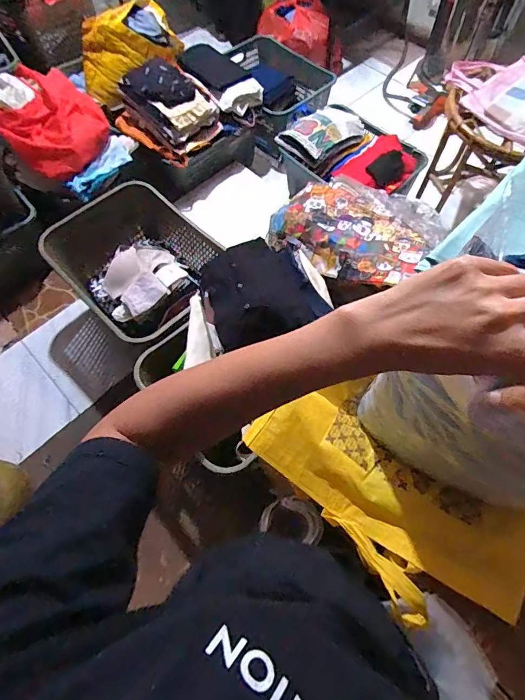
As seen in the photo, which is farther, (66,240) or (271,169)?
(271,169)

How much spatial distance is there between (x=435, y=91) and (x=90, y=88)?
5.817 feet

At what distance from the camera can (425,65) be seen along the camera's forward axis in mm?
2083

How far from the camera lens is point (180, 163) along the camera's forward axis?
1684 mm

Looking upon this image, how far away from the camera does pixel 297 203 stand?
3.957ft

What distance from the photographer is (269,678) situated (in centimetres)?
22.5

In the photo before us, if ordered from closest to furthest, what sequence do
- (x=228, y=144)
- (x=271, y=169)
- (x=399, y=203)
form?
(x=399, y=203) → (x=228, y=144) → (x=271, y=169)

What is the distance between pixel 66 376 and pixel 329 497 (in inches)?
50.01

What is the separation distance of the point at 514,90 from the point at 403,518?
160.9cm

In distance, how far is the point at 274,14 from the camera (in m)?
2.121

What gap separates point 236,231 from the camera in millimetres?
2114

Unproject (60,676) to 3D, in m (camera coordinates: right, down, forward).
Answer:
(-0.088, 0.142, 0.200)

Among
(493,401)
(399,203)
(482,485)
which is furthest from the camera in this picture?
(399,203)

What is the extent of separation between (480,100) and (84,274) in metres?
1.618

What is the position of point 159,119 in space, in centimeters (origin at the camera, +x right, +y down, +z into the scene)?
(-38.5, -87.6, 153.5)

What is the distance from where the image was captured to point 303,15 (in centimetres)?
202.2

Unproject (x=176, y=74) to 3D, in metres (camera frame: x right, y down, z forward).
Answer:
(-0.326, -1.055, 1.535)

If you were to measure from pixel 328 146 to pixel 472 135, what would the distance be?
54.1 cm

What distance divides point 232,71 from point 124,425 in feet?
6.983

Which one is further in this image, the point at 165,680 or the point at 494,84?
the point at 494,84

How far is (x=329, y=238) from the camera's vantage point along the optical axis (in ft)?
3.725

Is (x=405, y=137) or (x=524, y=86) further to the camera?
(x=405, y=137)

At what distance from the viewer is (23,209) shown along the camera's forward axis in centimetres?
159.2
